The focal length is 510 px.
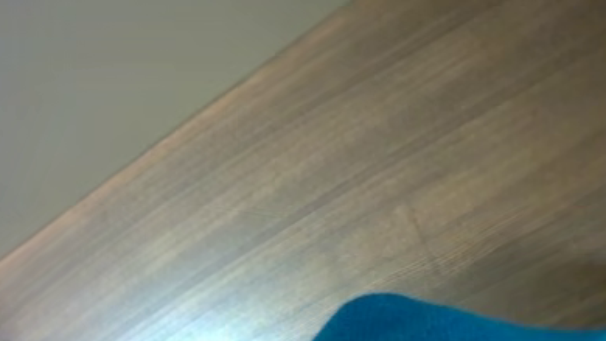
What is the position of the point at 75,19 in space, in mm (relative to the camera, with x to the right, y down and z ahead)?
(-233, -156, 560)

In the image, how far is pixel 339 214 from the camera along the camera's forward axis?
0.595 metres

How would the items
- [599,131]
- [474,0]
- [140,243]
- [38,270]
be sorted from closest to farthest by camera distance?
1. [599,131]
2. [474,0]
3. [140,243]
4. [38,270]

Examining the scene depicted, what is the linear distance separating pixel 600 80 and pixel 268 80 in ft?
1.372

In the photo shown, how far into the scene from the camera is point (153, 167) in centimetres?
76.2

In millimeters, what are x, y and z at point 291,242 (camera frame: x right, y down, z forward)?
(-12, 87, 614)

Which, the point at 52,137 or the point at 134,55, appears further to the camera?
the point at 52,137

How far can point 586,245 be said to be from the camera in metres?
0.455

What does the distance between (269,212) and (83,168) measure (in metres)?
0.295

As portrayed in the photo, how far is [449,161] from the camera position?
0.548m

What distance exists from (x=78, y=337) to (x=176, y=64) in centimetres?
39.7

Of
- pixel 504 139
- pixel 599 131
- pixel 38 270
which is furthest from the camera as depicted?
pixel 38 270

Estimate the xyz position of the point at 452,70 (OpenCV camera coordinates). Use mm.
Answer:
(178, -117, 580)

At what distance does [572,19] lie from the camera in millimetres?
529

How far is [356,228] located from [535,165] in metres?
0.209

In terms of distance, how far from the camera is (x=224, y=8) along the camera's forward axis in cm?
61.8

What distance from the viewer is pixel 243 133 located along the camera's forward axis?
0.701 metres

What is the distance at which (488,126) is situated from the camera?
538 mm

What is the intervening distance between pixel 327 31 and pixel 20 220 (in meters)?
0.528

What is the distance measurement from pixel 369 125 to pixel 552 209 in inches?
9.25

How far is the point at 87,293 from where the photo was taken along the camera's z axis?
0.746 meters

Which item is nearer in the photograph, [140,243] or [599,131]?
[599,131]

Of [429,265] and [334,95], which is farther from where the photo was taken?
[334,95]
